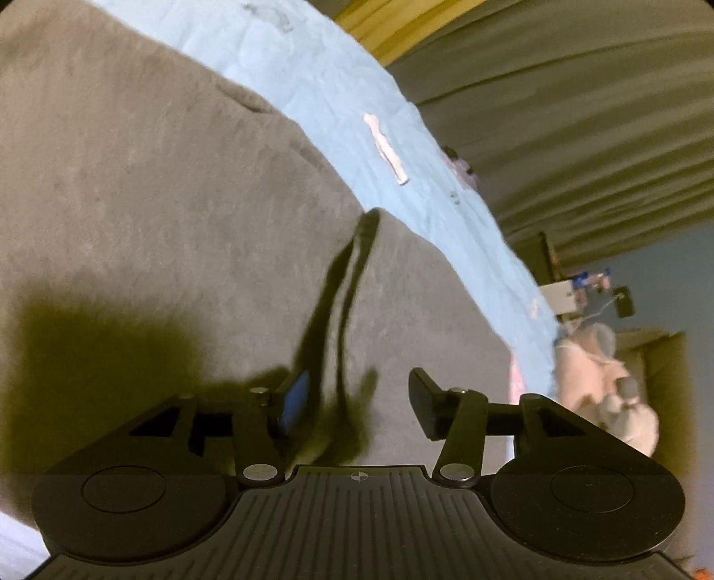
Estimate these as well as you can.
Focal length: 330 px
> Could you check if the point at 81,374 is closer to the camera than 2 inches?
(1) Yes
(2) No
2
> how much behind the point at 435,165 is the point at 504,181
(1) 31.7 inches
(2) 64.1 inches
1
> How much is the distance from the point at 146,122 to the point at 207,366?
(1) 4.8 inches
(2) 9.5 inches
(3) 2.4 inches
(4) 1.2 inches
1
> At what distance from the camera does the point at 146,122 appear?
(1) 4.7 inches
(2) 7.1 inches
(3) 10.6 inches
1
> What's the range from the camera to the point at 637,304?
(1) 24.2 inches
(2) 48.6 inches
2
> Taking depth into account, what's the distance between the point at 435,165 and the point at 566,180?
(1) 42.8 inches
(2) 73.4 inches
1
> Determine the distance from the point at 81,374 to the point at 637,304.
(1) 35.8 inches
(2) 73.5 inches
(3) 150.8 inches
2
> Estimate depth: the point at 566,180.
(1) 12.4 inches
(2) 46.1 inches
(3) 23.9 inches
2
